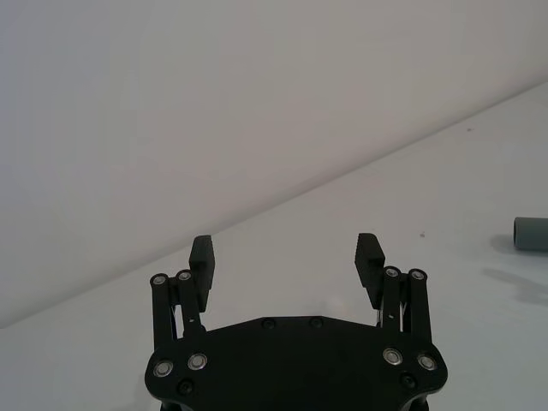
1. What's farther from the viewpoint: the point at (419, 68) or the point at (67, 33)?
point at (419, 68)
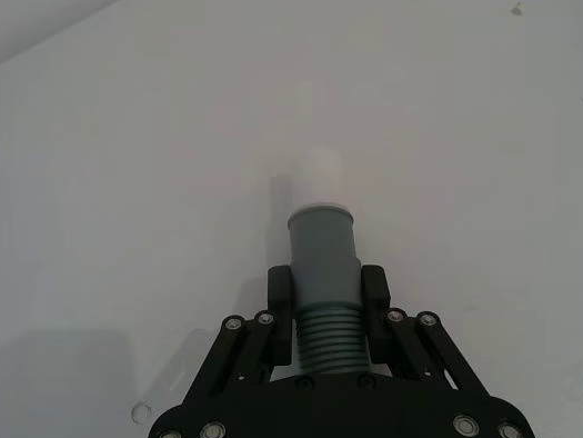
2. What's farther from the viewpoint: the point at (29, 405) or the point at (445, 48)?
point at (445, 48)
